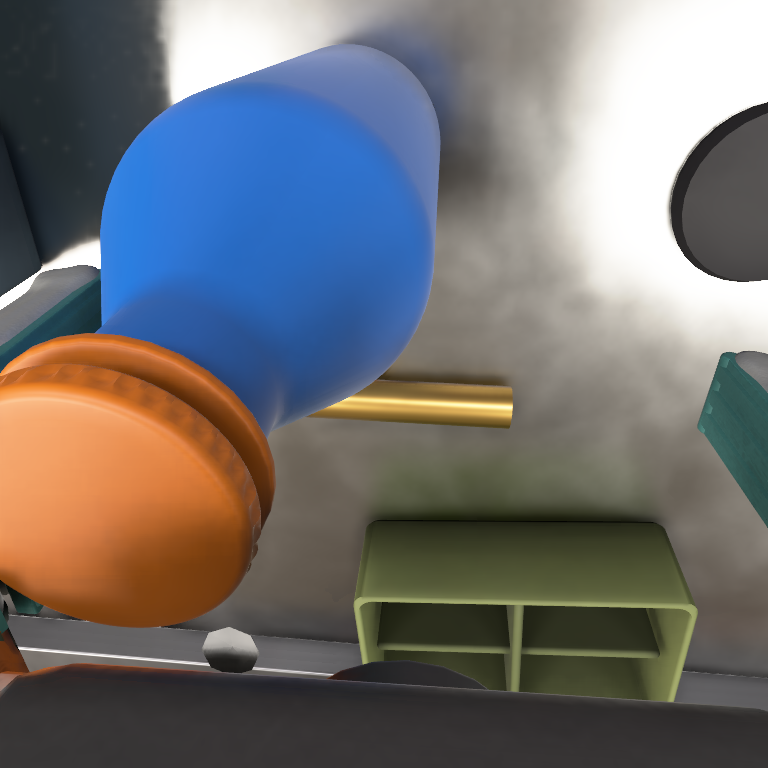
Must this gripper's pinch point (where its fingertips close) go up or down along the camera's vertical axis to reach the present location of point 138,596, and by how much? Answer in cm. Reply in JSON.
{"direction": "down", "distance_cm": 2.1}

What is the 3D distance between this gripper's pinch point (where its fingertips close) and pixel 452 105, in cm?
10.3

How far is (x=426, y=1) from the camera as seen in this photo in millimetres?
178

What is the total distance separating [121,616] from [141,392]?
2.5 centimetres

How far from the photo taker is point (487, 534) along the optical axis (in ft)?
0.881

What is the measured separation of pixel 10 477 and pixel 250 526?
0.020 meters

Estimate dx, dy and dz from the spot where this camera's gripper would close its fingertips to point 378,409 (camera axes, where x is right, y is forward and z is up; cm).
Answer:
(-0.9, 10.1, -1.1)

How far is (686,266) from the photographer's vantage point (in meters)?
0.210

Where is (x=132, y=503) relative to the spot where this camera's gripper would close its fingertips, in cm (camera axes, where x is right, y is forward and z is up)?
(-2.7, -8.1, -1.2)

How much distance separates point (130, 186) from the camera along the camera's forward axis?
0.086 m

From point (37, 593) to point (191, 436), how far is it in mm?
26

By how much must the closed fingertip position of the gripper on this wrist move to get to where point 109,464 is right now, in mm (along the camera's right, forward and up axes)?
(-28, -83, -8)

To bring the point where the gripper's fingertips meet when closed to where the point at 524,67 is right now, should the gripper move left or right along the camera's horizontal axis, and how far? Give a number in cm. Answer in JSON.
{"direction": "right", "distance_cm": 3.5}

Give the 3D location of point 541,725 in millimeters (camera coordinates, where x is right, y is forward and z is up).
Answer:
(5, 21, -12)

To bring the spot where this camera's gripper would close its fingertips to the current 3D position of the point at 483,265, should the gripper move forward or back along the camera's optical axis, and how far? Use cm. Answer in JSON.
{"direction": "forward", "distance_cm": 8.4}

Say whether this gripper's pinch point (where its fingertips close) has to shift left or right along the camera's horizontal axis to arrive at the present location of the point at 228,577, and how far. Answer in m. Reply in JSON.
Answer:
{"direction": "left", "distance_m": 0.020}

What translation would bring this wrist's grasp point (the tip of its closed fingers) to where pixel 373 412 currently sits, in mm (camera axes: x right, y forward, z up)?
(-11, 102, -12)

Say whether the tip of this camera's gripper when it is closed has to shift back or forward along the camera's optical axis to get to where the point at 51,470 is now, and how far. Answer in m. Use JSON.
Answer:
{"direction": "back", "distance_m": 0.082}

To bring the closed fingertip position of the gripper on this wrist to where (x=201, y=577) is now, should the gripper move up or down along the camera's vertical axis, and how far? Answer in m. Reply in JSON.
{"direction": "down", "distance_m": 0.019}

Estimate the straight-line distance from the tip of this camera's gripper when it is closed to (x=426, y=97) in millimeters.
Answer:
92
